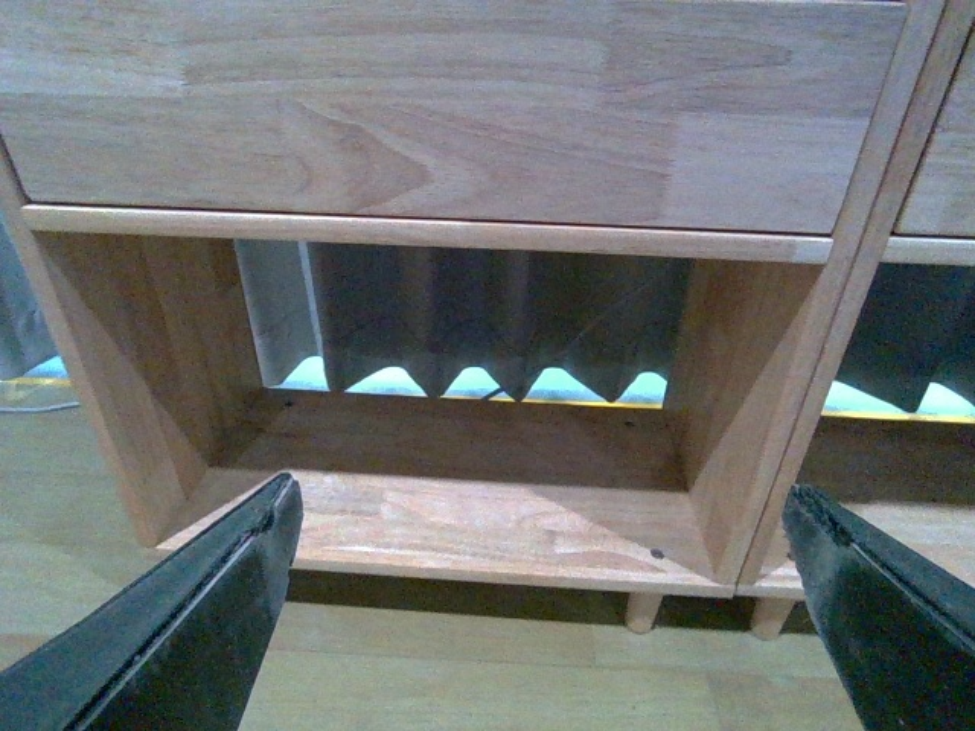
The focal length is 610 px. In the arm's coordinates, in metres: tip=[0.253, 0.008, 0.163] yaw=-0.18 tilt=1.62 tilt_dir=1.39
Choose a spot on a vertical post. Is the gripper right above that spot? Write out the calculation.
Vertical post: pixel (853, 305)
Going straight down, the gripper lands: below the picture
Gap right in the picture ~ 0.245 m
Gap up in the picture ~ 0.305 m
Picture right, in the arm's axes = (cos(yaw), sin(yaw)) = (cos(-0.18), sin(-0.18)) = (0.984, -0.179)
Picture up, in the arm's axes = (-sin(yaw), cos(yaw)) = (0.179, 0.984)
Move = gap right * picture right + gap up * picture up = 0.245 * (0.984, -0.179) + 0.305 * (0.179, 0.984) = (0.296, 0.256) m
Target = tip + move = (0.253, 0.008) + (0.296, 0.256) = (0.549, 0.264) m
Distance to move = sqrt(0.296**2 + 0.256**2) = 0.391 m
Lined up (within 0.02 m)? 0.391 >= 0.02, so no
